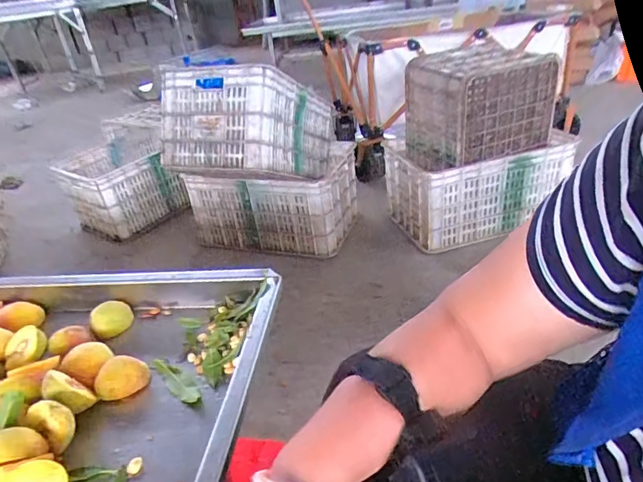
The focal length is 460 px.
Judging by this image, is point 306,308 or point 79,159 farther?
point 79,159

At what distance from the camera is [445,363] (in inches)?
13.77

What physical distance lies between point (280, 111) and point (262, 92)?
0.083m

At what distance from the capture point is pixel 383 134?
6.431ft

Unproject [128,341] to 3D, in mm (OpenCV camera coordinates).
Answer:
(-271, 140, 644)

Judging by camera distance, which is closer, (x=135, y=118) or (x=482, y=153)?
(x=482, y=153)

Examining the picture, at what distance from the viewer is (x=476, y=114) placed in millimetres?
1291

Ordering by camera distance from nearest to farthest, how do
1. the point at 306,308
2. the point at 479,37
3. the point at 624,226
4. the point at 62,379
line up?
the point at 624,226
the point at 62,379
the point at 306,308
the point at 479,37

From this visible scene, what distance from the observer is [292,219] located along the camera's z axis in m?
1.482

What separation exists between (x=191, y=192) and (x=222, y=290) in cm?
95.2

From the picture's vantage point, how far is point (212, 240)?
5.879 feet

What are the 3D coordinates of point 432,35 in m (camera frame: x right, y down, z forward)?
(0.414, -0.771, 1.720)

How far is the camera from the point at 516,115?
133.7cm

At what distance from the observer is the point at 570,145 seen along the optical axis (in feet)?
4.738

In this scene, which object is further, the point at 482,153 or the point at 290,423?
the point at 482,153

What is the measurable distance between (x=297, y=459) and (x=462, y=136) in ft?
3.874

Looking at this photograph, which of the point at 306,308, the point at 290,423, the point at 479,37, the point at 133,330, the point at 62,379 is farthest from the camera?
the point at 479,37

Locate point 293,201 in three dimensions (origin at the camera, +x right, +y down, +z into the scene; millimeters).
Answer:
(-88, -124, 1428)

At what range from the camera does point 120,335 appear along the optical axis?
658 millimetres

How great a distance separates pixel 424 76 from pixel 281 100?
47.6 cm

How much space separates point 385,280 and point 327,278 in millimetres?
191

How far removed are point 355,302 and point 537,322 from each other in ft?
3.577

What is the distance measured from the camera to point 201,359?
1.937 ft
